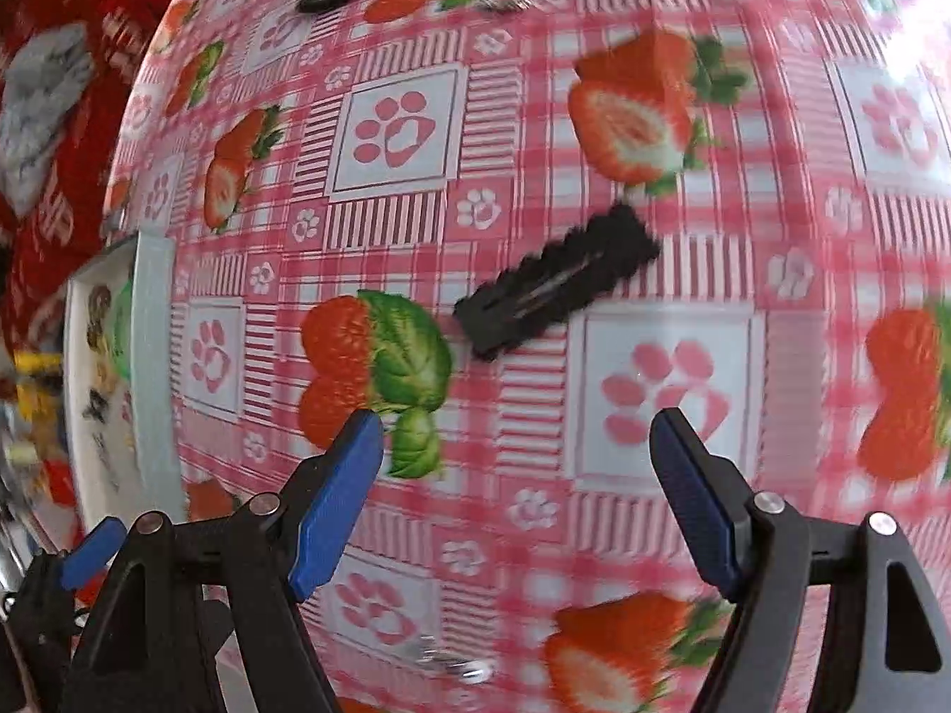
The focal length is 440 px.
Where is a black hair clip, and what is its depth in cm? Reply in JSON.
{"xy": [559, 281], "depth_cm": 16.3}
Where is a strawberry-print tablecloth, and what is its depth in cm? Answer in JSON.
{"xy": [669, 259], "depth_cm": 15.7}
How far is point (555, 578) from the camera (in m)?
0.153
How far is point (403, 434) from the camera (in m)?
0.179
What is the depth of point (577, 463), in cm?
15.8
